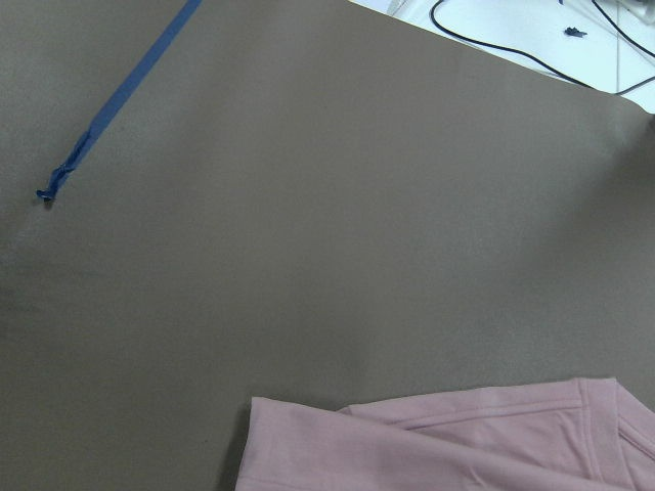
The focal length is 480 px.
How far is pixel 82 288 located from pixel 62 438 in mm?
72

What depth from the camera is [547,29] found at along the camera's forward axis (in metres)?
0.593

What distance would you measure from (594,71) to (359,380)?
0.525 m

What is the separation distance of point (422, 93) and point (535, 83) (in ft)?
0.330

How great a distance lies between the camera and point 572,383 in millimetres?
264

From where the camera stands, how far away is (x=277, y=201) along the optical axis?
0.287m

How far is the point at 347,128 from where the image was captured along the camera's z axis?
12.69 inches

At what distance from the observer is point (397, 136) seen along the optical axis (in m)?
0.327

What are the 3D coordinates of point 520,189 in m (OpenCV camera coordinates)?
(0.130, -0.040, 0.323)

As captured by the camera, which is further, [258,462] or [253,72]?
[253,72]

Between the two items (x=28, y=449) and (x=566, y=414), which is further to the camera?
(x=566, y=414)

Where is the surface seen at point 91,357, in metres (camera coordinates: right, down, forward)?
(-0.114, 0.052, 0.229)

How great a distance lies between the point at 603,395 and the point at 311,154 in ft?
0.724

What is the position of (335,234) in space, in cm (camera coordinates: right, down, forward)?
(0.4, -0.8, 28.3)

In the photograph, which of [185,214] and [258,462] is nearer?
[258,462]

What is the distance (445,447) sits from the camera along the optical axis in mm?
236

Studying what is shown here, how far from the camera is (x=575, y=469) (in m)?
0.242

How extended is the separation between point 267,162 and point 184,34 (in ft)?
0.402

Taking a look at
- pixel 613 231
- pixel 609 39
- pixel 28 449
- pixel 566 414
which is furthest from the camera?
pixel 609 39

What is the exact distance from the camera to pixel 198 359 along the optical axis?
0.237 meters

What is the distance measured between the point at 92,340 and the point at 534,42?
58.1 centimetres

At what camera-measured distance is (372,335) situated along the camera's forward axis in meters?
0.258

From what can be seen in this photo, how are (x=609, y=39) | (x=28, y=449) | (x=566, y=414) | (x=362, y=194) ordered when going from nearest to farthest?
(x=28, y=449), (x=566, y=414), (x=362, y=194), (x=609, y=39)
